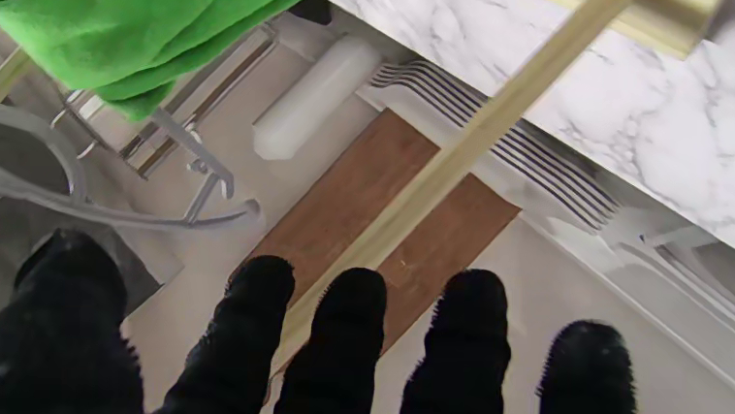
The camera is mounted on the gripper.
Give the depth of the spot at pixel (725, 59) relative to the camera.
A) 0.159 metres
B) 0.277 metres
B) 0.277 metres
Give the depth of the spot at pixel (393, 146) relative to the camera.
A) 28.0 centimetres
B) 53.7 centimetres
B) 53.7 centimetres
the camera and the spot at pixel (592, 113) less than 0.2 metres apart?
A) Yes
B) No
B) No
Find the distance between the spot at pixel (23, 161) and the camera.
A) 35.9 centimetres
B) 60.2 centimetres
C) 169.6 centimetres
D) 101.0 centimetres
B) 60.2 centimetres
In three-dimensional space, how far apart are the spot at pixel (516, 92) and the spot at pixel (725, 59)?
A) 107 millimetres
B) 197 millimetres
A) 107 millimetres
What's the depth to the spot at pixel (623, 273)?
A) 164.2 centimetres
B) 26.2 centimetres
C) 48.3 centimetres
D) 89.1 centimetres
C) 48.3 centimetres
